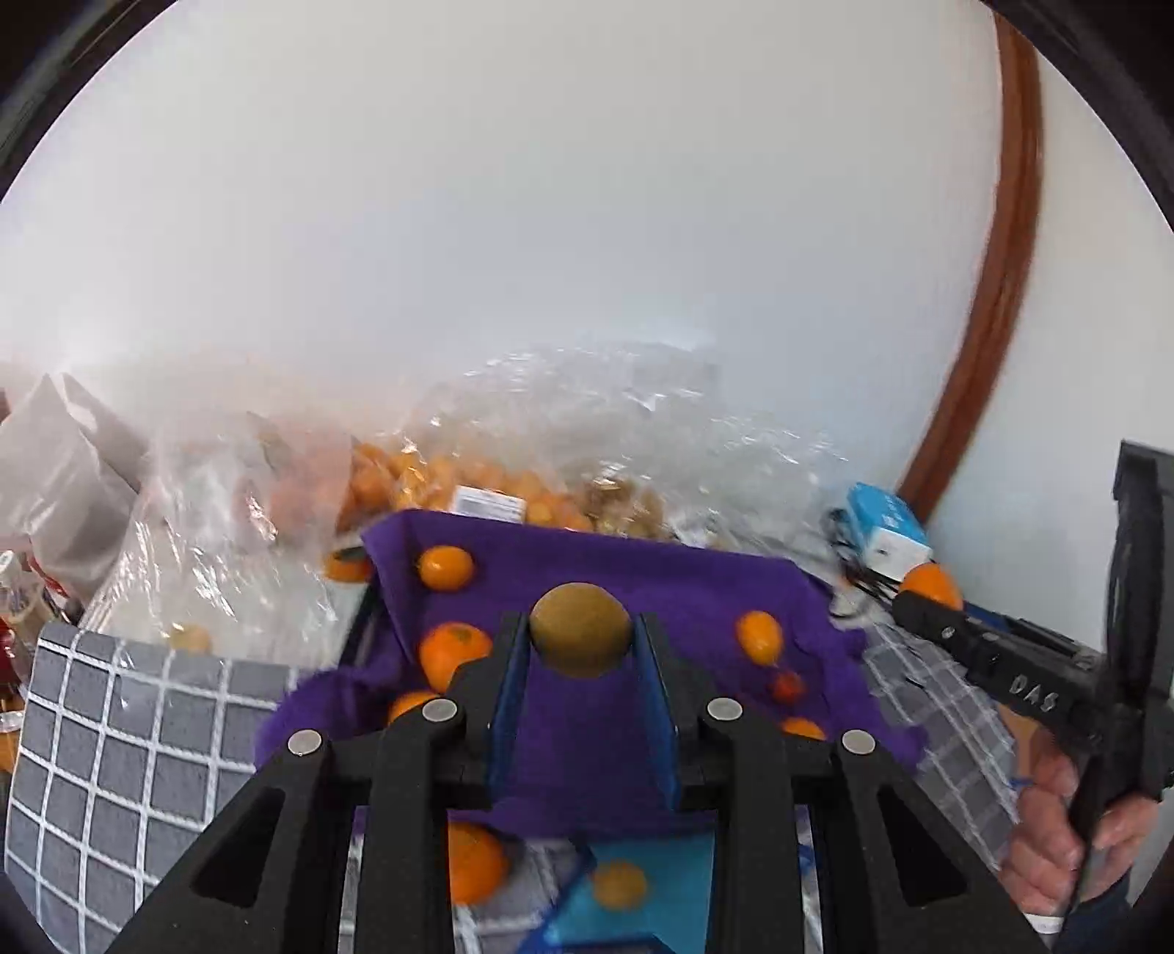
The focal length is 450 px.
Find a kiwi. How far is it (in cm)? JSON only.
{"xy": [580, 637], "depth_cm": 11.1}
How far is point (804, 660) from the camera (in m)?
0.30
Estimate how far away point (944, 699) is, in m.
0.28
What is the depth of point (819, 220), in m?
0.35
